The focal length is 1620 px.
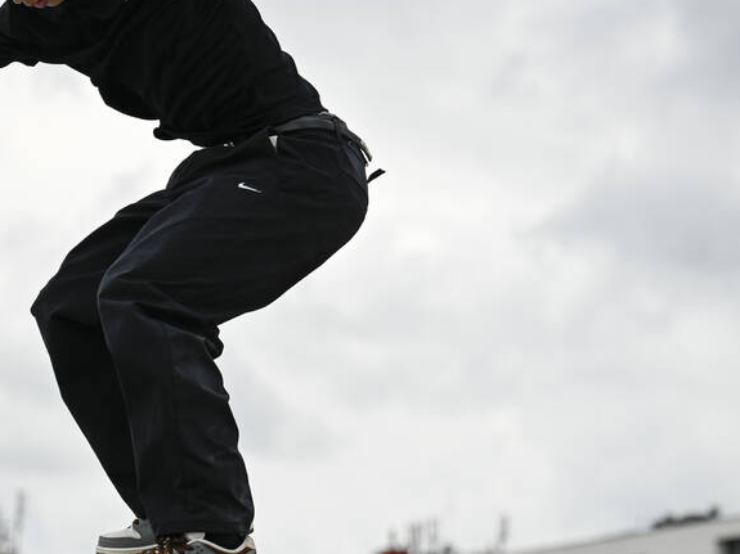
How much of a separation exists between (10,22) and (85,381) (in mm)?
922

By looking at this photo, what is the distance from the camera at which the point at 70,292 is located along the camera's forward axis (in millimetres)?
3936

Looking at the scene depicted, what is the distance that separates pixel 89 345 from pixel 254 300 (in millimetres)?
430

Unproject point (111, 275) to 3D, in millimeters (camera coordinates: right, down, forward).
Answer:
(-593, -3, 3681)

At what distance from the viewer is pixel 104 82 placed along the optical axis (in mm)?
4004

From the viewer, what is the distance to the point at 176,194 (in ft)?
13.1

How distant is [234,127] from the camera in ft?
13.0

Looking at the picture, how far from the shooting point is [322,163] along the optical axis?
3926 mm

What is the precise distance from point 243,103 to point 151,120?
0.30 metres

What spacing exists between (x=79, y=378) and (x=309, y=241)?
0.66m

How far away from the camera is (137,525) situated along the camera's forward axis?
150 inches

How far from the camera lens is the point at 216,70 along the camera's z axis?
153 inches

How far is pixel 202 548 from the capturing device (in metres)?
3.56

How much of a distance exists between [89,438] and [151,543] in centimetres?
39

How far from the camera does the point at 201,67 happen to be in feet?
12.8

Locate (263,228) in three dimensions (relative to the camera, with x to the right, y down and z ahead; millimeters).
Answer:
(-252, -115, 3805)

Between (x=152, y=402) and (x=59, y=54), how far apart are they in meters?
0.98

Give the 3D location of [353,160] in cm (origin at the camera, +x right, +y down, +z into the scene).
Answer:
(-4, -29, 406)
